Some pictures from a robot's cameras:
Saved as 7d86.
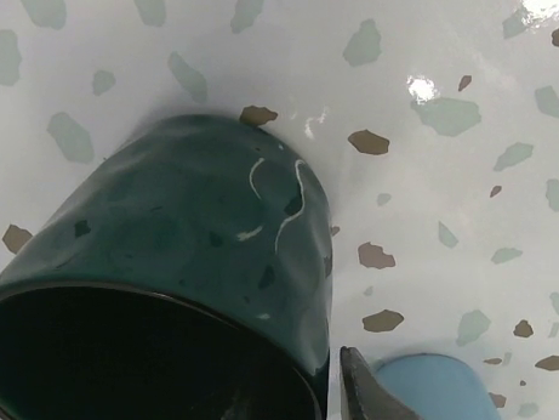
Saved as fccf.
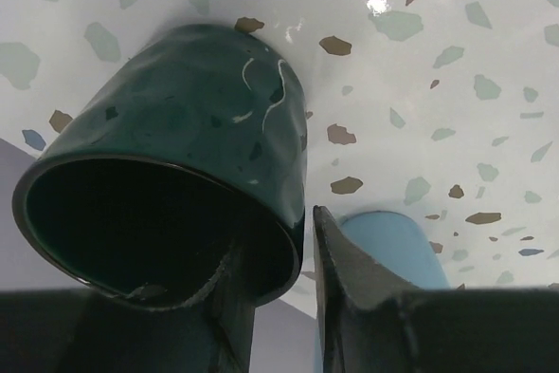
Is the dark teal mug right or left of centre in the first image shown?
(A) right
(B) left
(B) left
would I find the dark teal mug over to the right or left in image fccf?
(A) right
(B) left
(B) left
